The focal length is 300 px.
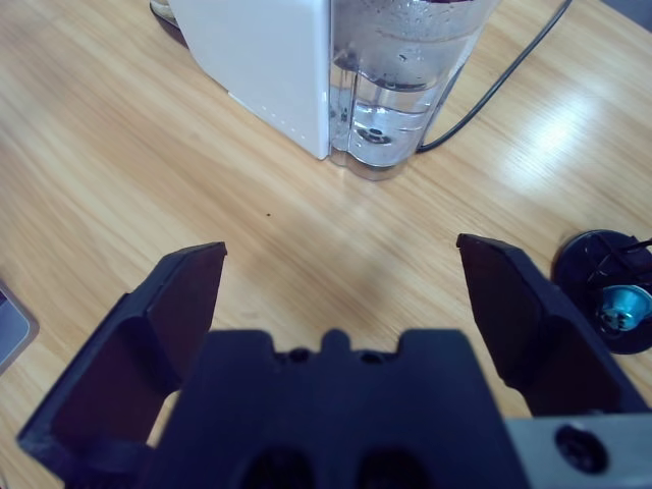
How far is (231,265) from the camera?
0.868ft

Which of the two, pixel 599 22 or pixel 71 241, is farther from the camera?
pixel 599 22

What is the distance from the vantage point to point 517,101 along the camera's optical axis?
1.045 ft

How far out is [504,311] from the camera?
0.289 feet

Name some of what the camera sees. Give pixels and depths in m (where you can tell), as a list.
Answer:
- black cable (501, 80)
- teal capsule (615, 300): 0.231 m

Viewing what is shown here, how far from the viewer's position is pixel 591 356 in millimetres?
63

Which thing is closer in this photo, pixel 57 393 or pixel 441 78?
pixel 57 393

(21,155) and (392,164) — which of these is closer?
(392,164)

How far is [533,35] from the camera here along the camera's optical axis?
344 mm

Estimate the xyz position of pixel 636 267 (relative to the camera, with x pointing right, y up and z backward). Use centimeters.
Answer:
(26.2, -0.7, -25.7)

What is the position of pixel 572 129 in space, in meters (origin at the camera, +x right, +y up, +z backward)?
(0.248, 0.135, -0.311)

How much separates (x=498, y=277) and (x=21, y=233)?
378 millimetres

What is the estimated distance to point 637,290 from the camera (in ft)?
0.735

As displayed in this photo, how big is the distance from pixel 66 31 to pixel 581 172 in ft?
1.916

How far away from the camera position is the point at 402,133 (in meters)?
0.232

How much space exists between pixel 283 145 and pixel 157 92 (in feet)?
0.482

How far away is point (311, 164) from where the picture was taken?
0.962 ft

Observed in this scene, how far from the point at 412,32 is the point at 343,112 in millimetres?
84
